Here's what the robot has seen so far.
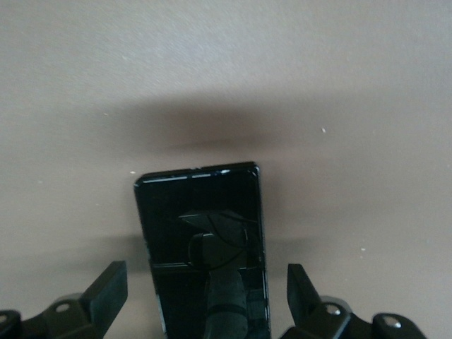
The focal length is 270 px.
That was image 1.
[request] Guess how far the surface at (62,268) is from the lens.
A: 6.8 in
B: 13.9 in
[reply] A
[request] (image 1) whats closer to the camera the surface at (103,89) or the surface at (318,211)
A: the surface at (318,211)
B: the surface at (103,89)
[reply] B
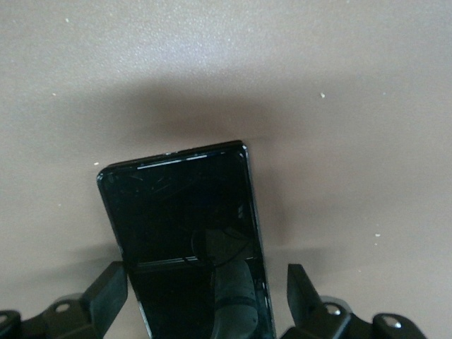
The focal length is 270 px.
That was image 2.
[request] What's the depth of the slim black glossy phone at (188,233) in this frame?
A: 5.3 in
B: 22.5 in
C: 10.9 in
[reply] A
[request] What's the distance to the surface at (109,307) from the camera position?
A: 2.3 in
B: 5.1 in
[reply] B
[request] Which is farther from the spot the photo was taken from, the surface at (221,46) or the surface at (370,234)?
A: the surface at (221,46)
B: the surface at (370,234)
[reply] B
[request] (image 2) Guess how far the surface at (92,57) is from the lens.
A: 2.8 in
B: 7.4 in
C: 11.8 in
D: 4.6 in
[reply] D
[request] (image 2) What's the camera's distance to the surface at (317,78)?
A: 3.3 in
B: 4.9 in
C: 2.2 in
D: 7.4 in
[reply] B
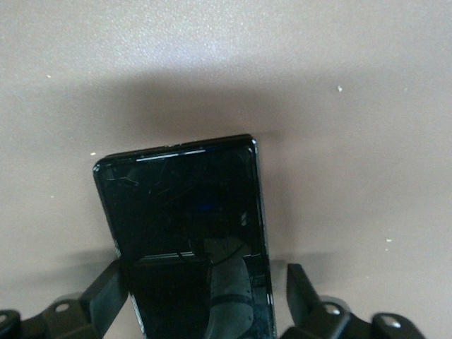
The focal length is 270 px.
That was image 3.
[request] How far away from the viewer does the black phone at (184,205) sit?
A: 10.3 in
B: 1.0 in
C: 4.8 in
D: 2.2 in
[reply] C
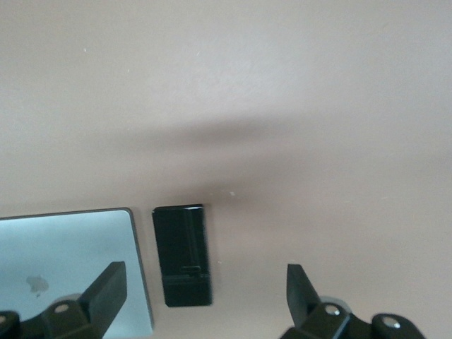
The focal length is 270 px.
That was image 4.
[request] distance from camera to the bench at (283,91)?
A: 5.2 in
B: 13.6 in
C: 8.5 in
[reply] B
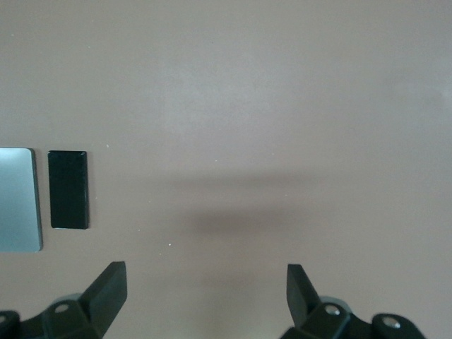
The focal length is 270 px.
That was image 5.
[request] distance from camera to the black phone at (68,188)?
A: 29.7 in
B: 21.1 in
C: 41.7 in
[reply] B
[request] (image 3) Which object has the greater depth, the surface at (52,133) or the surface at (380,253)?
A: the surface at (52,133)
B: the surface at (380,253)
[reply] B
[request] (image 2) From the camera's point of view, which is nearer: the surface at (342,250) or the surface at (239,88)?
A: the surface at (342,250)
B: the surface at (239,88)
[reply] B
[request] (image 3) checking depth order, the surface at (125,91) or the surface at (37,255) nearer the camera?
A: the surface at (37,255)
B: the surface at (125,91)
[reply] B
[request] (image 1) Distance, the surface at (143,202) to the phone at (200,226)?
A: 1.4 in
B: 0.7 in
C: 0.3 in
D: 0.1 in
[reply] A
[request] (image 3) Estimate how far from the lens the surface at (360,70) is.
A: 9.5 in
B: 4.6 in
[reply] B
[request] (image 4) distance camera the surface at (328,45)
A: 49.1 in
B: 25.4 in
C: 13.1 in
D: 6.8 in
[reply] C
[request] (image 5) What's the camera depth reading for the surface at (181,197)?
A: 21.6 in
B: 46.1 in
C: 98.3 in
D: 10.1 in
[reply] A
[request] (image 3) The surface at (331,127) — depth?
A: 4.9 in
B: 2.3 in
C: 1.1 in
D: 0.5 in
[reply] A
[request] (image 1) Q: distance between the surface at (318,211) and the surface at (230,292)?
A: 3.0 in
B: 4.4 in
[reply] A
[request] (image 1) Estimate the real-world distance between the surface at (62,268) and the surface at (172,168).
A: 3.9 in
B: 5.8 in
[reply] A
